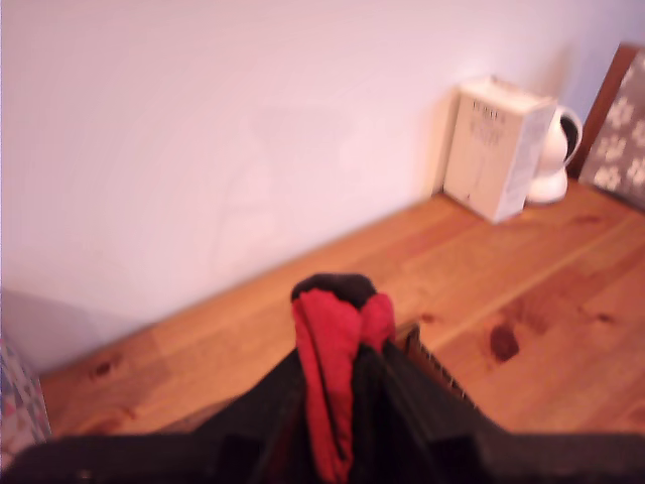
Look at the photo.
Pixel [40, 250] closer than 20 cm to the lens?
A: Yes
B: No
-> B
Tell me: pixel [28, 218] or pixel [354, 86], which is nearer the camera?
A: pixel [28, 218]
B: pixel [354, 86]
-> A
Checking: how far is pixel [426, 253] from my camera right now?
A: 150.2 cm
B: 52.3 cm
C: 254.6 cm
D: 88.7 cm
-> B
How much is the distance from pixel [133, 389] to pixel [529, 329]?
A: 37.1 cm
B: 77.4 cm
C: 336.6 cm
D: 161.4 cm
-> A
